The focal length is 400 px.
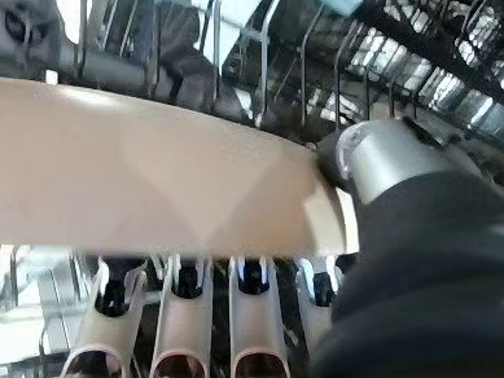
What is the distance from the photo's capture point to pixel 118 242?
0.086 meters

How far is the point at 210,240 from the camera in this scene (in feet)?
0.298

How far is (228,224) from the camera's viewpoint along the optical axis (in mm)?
94

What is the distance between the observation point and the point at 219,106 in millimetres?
238

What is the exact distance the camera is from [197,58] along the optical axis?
229 mm

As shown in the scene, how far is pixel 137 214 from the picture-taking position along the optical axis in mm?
87

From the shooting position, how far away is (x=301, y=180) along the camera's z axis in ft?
0.360

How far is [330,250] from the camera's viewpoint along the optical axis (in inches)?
4.08

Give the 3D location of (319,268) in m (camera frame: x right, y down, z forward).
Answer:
(0.018, 0.022, 0.112)
